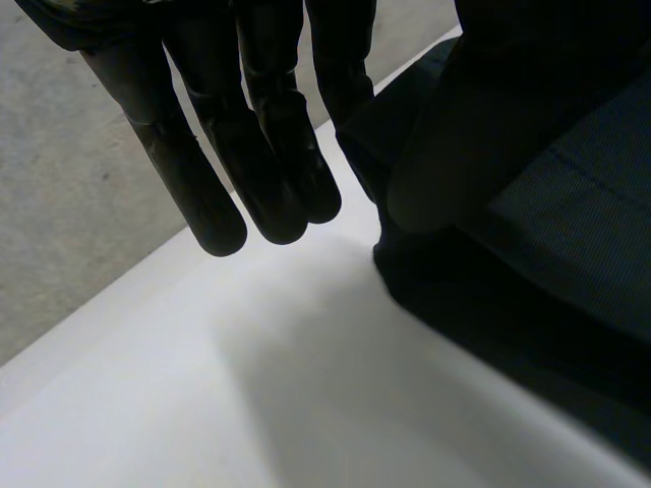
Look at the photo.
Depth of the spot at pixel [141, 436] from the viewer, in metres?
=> 0.186 metres
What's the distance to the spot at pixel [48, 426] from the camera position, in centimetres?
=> 24.8 centimetres
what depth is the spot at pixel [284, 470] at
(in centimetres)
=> 13.0 centimetres
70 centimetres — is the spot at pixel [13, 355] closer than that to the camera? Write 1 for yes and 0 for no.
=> 1
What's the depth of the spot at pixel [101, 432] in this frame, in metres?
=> 0.208 metres
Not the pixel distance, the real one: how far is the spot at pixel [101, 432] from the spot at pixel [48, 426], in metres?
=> 0.070 metres
